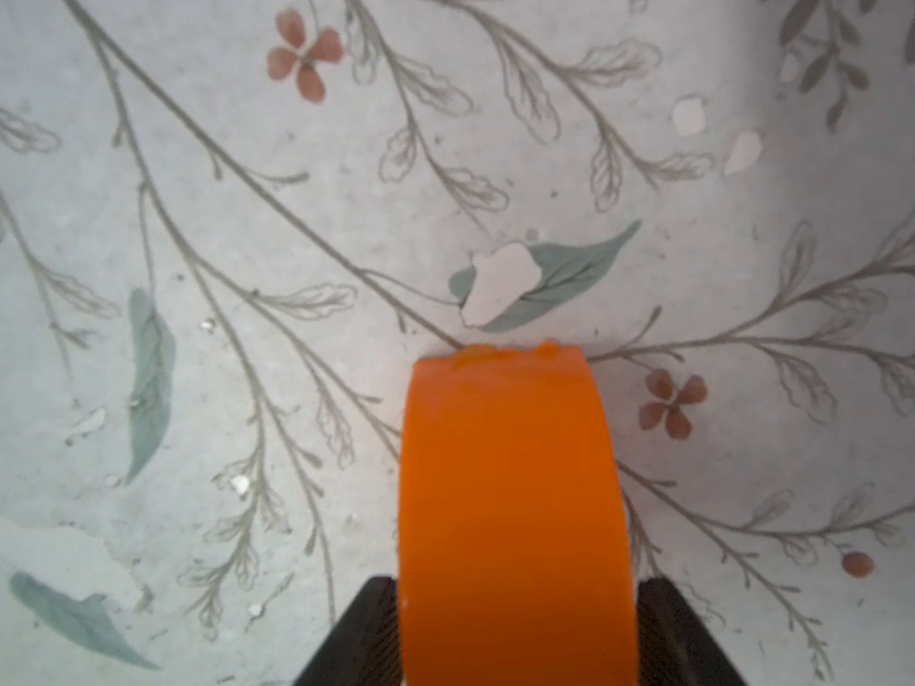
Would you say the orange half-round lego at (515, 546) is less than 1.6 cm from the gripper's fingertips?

Nope.

